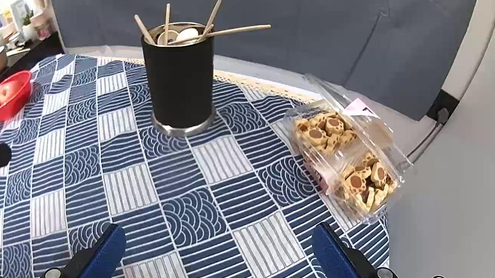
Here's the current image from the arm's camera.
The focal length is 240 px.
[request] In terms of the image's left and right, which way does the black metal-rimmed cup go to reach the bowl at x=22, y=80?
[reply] Left.
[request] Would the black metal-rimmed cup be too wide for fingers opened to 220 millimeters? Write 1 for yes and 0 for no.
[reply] 0
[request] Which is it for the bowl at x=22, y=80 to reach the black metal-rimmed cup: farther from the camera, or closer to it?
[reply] Closer.
